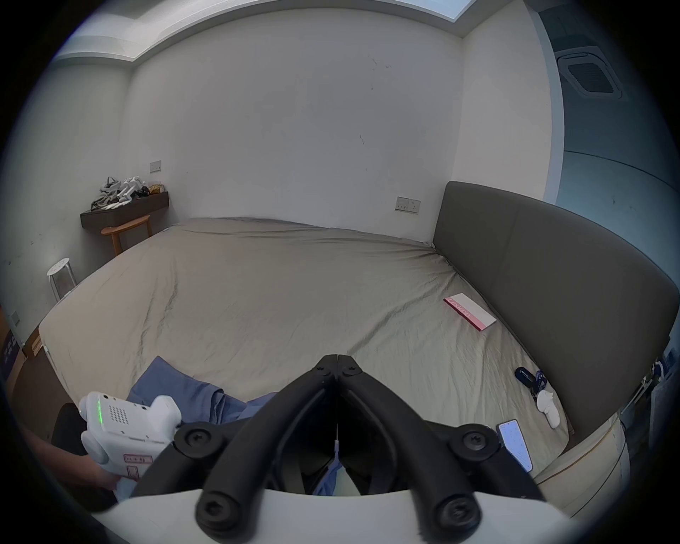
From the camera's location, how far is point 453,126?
40.85 inches

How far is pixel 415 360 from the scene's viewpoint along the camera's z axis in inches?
18.80

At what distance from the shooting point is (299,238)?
1151 millimetres

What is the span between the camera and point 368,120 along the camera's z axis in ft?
3.512

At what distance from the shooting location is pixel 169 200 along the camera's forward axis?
128.8 cm

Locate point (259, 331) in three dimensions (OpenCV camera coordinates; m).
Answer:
(-0.219, 0.160, 0.500)

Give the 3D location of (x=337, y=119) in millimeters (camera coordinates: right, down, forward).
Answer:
(-20, -1000, 1073)

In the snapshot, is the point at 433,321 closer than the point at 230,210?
Yes

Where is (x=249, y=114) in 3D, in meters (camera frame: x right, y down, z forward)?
(-0.641, -1.110, 1.025)

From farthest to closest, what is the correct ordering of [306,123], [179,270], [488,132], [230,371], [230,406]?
[306,123] → [488,132] → [179,270] → [230,371] → [230,406]

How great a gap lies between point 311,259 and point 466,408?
0.817 metres

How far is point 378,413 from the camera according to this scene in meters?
0.059

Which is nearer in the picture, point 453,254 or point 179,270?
point 179,270

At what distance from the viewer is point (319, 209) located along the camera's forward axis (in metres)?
1.367

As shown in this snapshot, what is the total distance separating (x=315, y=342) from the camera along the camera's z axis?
0.498 metres

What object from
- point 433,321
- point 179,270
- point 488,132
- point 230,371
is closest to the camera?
point 230,371

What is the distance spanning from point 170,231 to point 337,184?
48.28 inches

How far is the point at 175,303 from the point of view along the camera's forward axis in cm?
51.3

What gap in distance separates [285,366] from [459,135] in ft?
5.502

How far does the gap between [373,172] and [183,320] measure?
131.9 cm

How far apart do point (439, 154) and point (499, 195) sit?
661 mm

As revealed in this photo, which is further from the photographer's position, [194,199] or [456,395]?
[194,199]

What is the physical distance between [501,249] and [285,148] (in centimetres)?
138.7
